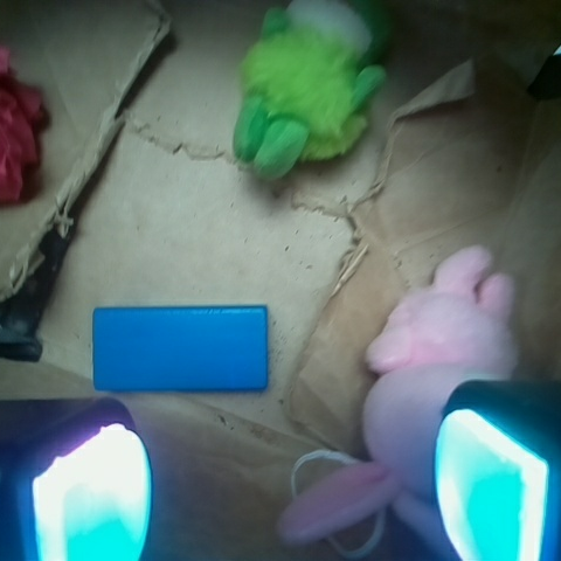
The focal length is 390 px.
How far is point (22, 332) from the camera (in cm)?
14.6
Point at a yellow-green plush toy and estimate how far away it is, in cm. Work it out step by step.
Location: (310, 76)
Opposite edges: (242, 81), (373, 95)
Span in pixels = √((373 − 242)² + (95 − 81)²) = 132 px
Real span ≈ 4.3 cm
Depth = focal length × real span / span in pixels = 390 × 4.3 / 132 = 12.7 cm
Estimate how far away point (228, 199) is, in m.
0.157
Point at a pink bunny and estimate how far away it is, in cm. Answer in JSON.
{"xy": [445, 338], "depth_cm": 11.8}
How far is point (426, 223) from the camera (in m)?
0.147
